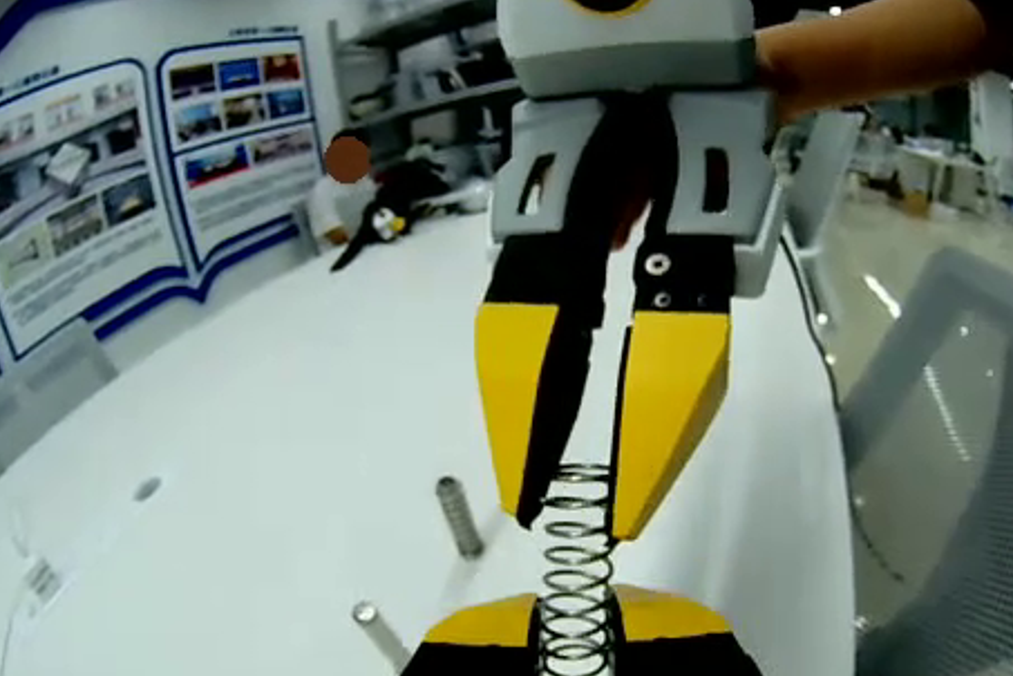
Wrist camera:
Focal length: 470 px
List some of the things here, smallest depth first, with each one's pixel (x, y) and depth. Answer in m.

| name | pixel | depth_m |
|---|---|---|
| metal cylinder | [365, 614] | 0.173 |
| metal cylinder | [450, 491] | 0.245 |
| gray mesh chair | [815, 193] | 0.960 |
| white poster board | [240, 128] | 1.751 |
| gray shelf | [508, 88] | 2.056 |

